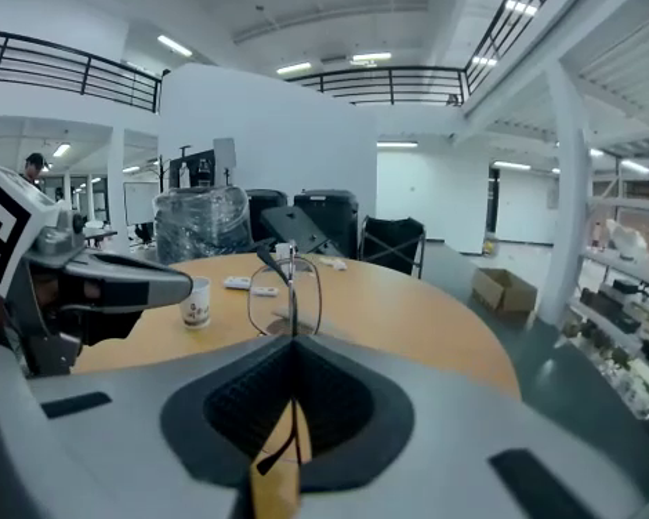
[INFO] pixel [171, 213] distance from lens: 118 cm
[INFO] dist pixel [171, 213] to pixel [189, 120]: 256 cm
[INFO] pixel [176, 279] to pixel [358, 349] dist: 16 cm
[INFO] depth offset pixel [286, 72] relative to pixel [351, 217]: 329 cm
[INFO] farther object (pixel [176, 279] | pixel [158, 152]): pixel [158, 152]
